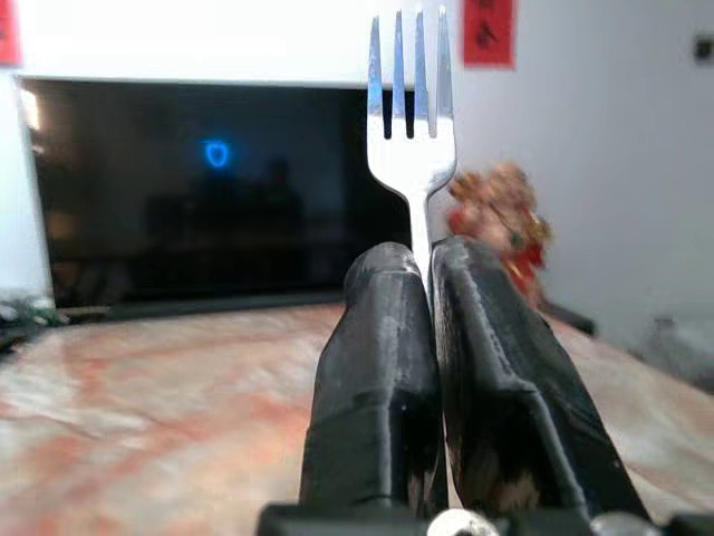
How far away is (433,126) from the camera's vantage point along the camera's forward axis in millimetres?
121

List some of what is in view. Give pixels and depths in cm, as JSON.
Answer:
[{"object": "fork", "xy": [412, 163], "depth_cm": 11.5}]

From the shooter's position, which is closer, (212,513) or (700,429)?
(212,513)

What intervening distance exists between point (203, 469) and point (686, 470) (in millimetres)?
413

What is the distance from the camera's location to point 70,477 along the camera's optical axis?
1.270 feet

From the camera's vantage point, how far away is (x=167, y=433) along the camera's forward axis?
449 mm

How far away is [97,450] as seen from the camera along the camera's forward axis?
1.391ft

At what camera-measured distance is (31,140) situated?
108.9 centimetres

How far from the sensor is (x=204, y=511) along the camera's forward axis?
0.342 meters

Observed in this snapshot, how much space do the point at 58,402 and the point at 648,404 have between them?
2.191ft

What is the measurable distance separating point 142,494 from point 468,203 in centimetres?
111.4

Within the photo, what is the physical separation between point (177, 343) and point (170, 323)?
0.101 m

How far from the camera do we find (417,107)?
12.2 centimetres

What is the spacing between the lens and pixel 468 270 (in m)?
0.078

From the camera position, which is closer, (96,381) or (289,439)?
(289,439)

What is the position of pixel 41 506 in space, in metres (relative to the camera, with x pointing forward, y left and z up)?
(0.355, 0.251, -0.190)

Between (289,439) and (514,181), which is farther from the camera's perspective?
(514,181)

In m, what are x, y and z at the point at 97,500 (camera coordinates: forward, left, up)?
(0.358, 0.209, -0.188)
